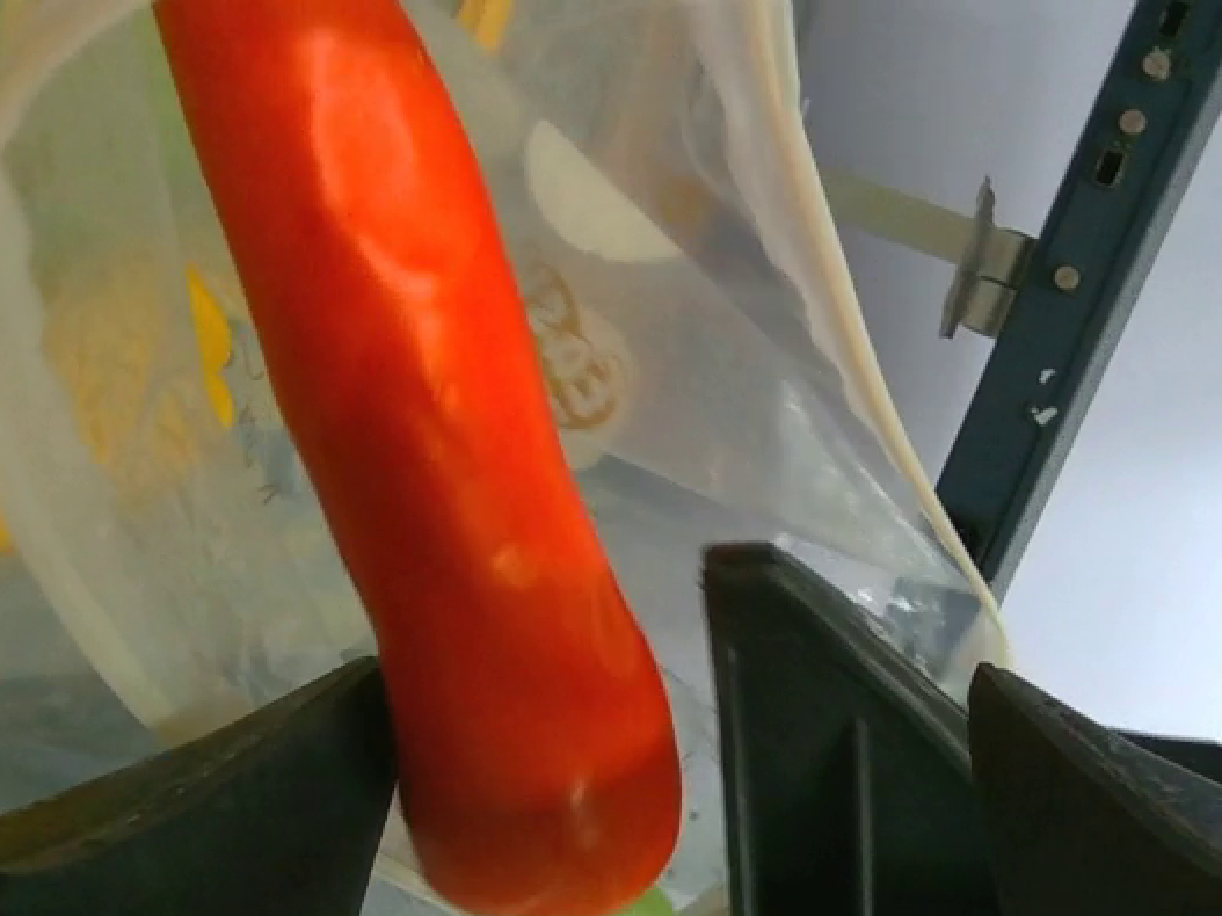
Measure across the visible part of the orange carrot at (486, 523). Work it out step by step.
Real size ≈ 3.0 cm
Edges: (347, 567), (580, 495)
Apparent size = √((580 − 347)² + (567 − 495)²) = 244 px
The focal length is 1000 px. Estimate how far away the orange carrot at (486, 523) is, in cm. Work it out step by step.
Depth = focal length × real size ÷ apparent size = 1000 × 3.0 ÷ 244 = 12.3 cm
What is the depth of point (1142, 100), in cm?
42.4
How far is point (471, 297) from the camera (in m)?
0.115
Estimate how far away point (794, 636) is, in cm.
16.3
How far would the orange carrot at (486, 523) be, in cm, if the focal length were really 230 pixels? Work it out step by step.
Depth = focal length × real size ÷ apparent size = 230 × 3.0 ÷ 244 = 2.8 cm
